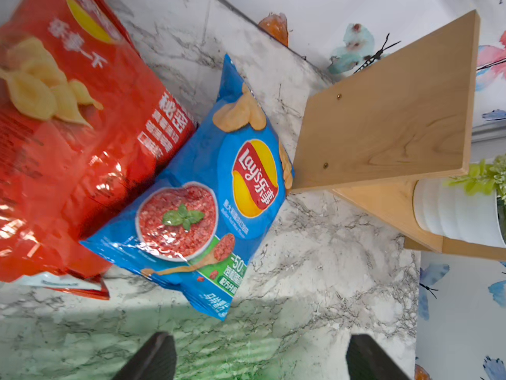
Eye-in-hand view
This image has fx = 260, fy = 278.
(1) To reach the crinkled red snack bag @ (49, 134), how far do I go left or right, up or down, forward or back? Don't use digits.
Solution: Left five inches, then up two inches, then forward four inches.
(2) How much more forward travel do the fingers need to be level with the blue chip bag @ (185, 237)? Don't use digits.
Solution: Five inches.
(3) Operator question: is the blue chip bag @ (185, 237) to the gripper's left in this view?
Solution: Yes.
